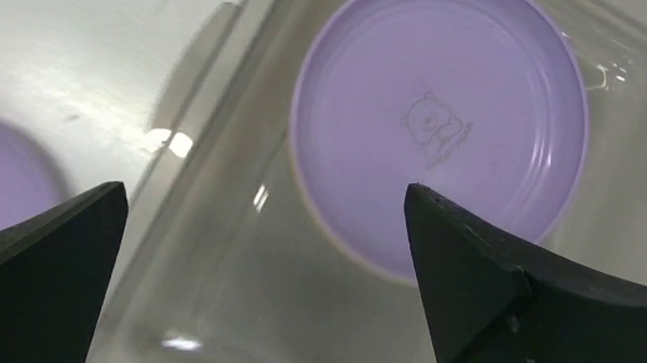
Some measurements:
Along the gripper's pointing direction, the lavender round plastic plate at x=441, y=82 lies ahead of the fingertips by 15.2 cm.
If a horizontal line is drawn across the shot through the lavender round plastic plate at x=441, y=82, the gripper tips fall below it.
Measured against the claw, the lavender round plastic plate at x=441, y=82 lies right.
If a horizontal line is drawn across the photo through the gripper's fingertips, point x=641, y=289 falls below it.
